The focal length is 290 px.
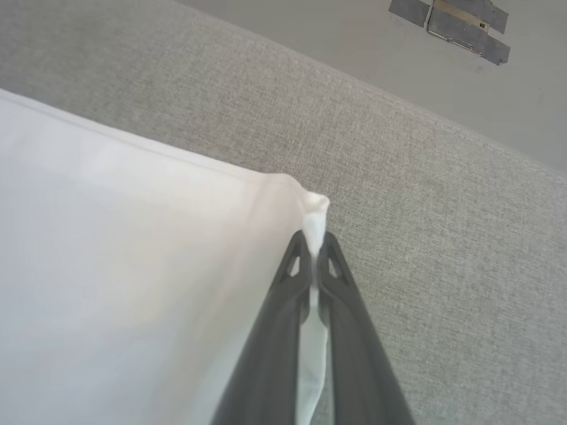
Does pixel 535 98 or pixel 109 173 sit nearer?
pixel 109 173

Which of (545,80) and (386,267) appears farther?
(545,80)

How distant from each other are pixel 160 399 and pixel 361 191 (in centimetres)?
11.0

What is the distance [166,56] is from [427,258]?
0.145m

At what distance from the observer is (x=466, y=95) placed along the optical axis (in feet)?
1.551

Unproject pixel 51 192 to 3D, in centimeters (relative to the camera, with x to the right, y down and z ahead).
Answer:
(-8.7, -0.7, 11.3)

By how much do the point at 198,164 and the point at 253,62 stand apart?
55 millimetres

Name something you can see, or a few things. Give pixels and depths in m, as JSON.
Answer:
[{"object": "garment", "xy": [71, 266], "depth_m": 0.109}]

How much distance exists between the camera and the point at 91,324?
10.6 centimetres

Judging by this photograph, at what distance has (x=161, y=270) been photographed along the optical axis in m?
0.111

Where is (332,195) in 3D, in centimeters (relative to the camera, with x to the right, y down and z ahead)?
(2.1, -0.7, 12.2)

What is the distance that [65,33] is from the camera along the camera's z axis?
13.0 centimetres

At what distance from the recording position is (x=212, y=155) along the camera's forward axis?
4.88 inches

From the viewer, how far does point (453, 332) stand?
11.8cm

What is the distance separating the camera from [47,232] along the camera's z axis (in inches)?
4.33

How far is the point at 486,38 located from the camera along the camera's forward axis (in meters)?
0.477

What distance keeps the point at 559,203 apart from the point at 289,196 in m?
0.138
